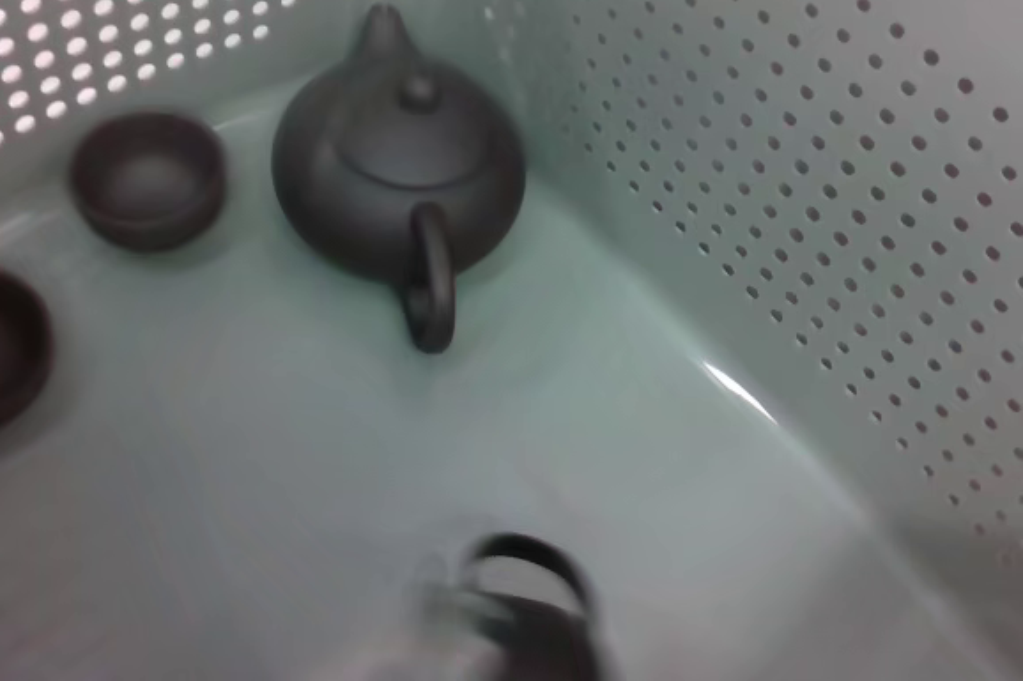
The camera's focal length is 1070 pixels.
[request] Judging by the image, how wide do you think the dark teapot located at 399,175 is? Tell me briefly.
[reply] Measured across, the dark teapot located at 399,175 comes to 8.2 cm.
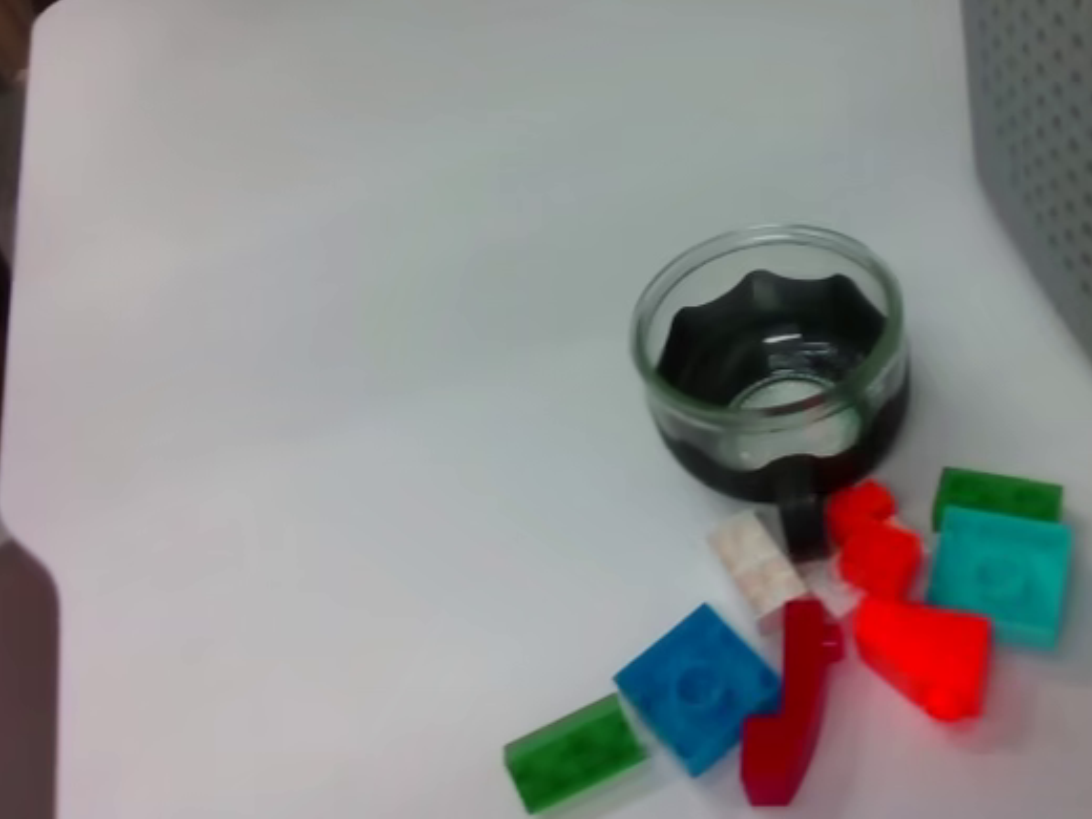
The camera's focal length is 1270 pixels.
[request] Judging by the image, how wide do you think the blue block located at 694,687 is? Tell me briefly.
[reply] Measured across, the blue block located at 694,687 comes to 3.2 cm.
